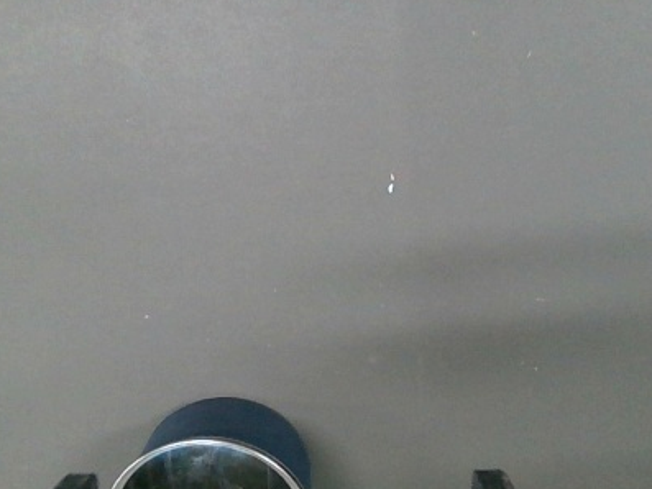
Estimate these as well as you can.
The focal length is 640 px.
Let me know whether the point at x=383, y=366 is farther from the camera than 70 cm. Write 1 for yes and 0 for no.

0

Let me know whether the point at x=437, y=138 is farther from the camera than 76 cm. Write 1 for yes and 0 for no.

0

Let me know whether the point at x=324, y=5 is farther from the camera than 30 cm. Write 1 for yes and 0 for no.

1

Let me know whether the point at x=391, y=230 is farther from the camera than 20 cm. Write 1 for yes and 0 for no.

1

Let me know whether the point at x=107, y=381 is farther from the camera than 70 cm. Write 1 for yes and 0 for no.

0

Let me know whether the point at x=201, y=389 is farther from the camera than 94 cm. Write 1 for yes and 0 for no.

0

